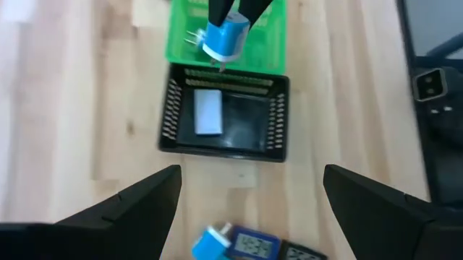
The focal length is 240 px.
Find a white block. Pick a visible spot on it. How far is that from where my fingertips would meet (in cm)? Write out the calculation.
Where the fingertips would meet: at (255, 173), depth ≈ 11.0 cm
White block: at (208, 112), depth ≈ 32.0 cm
Ahead = object depth - fingertip depth = 32.0 - 11.0 = 21.0 cm
Right of the fingertips ≈ -4.4 cm
Down from the fingertips ≈ -4.6 cm
Total distance = √(ahead² + right² + down²) = √(21.0² + (-4.4)² + (-4.6)²) = 21.9 cm
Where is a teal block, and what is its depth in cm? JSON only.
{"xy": [210, 244], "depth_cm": 28.1}
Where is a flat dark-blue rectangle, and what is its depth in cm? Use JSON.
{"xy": [252, 245], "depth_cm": 30.6}
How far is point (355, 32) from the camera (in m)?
0.39
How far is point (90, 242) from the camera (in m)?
0.05
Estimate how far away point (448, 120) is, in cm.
36.5
